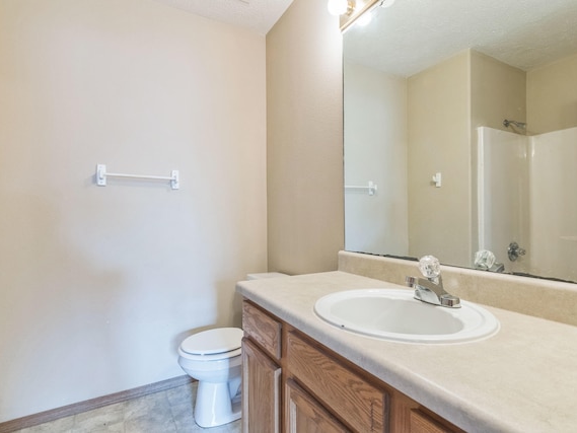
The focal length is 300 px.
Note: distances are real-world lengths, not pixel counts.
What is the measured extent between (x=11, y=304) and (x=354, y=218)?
1.80 m

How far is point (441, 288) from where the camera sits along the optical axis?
855 mm

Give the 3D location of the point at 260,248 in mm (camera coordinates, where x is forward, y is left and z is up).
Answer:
(2221, 209, -244)

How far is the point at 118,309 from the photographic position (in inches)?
70.1

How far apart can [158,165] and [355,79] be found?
1.27 meters

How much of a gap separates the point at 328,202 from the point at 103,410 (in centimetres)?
172

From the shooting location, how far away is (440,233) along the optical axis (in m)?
1.07

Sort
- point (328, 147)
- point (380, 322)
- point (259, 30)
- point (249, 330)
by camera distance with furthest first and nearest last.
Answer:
point (259, 30) → point (328, 147) → point (249, 330) → point (380, 322)

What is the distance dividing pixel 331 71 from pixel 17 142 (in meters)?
1.66

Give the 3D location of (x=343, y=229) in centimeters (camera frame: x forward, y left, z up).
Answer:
(152, -29, -7)

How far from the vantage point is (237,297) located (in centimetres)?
212

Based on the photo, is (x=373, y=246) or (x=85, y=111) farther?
(x=85, y=111)

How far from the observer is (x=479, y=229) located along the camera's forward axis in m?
0.95

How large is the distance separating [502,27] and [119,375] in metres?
2.42

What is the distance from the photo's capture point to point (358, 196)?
4.72 feet

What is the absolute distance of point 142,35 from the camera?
184 centimetres

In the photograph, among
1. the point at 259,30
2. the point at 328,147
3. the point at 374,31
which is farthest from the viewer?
the point at 259,30

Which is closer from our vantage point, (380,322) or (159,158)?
(380,322)

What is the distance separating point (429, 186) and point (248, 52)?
5.63 ft

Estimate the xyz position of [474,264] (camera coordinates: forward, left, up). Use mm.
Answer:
(930, -598, -154)

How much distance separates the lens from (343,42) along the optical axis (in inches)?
58.3

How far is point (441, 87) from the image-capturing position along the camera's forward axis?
3.57 ft
